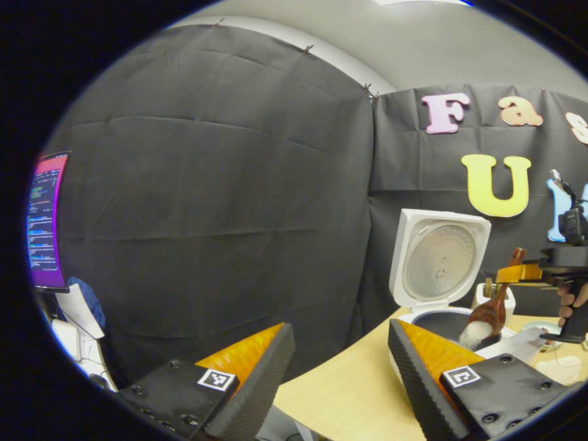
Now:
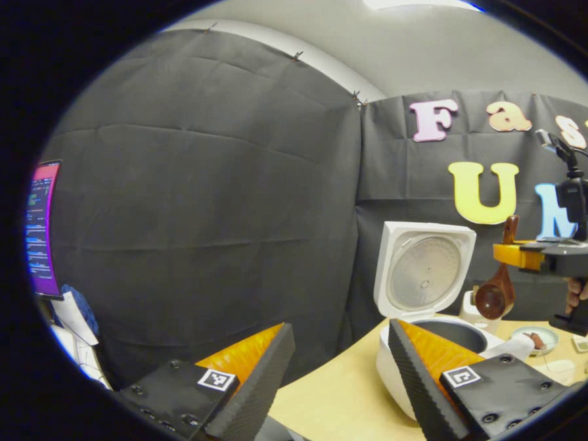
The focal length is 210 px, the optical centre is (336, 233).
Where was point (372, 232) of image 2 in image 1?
[385, 222]
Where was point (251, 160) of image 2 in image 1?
[265, 150]
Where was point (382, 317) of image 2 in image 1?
[396, 307]
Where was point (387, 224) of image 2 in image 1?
[404, 211]
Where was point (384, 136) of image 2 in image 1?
[396, 128]
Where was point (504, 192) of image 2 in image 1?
[517, 185]
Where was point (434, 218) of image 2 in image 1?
[448, 208]
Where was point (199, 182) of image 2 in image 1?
[212, 171]
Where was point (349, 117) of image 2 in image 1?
[361, 109]
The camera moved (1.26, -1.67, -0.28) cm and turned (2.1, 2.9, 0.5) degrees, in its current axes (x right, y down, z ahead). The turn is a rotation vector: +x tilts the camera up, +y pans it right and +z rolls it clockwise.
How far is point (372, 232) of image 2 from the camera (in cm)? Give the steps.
In image 1: (385, 222)
Lens distortion: small
Without the rotation = (385, 222) rotated by (-2.1, -2.9, -0.5) degrees = (374, 229)
Disparity in y = 229 - 232 = -3 px, too small to triangulate
Estimated depth ≈ 119.3 cm
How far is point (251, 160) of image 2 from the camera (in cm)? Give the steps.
In image 1: (265, 150)
Lens distortion: too large to triangulate
Estimated depth ≈ 71.5 cm
